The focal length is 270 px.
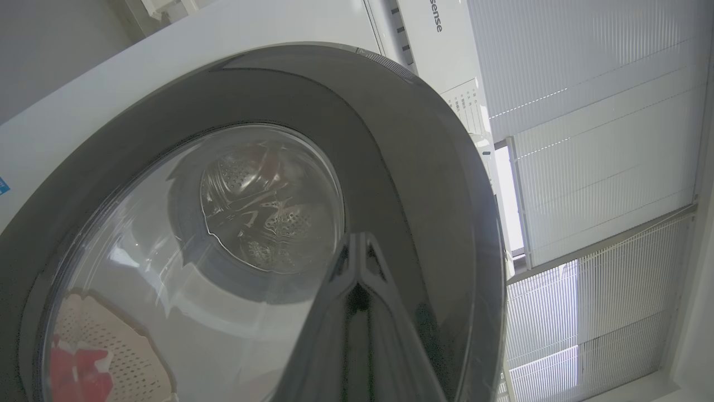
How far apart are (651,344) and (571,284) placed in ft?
3.62

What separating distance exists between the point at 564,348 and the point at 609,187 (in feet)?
4.10

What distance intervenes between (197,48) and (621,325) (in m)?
2.92

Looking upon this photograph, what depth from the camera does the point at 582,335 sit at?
1976 mm

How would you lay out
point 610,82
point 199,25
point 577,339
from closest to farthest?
1. point 199,25
2. point 610,82
3. point 577,339

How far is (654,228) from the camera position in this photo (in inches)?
66.43

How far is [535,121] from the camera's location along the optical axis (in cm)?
142.1

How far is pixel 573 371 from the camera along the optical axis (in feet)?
6.91

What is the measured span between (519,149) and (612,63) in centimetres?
62.4

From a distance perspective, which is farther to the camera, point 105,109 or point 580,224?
point 580,224

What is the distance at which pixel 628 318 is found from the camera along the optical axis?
6.383 ft

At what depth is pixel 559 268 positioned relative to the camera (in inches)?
69.02

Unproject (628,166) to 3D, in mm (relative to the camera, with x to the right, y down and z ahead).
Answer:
(1585, -294, 1533)

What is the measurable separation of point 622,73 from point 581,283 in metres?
1.30

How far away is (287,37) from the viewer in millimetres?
350

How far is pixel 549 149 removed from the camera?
4.836ft

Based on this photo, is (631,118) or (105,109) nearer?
(105,109)

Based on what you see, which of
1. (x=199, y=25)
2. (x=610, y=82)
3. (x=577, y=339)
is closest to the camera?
(x=199, y=25)

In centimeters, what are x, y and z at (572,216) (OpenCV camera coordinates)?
(130.7, 0.0, 163.5)

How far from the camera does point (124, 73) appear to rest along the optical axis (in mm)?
336

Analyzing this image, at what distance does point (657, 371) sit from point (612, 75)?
101.11 inches

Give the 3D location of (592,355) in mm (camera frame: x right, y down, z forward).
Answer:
(1832, 1098, 2057)

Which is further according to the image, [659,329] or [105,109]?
[659,329]
